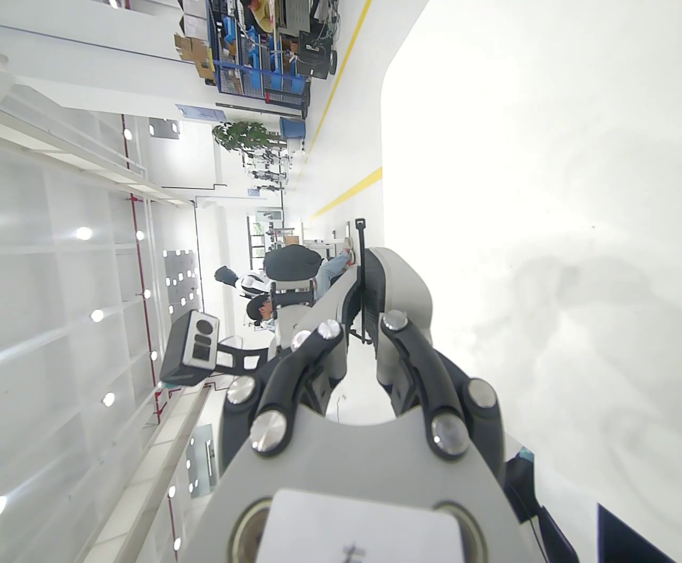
Of pixel (310, 234) and pixel (153, 291), the more distant from the viewpoint is pixel (153, 291).
From where the picture was taken, pixel (187, 268) is about 6.3 meters away.
Pixel (124, 157) is farther from the camera than pixel (464, 81) by 4.7 meters.
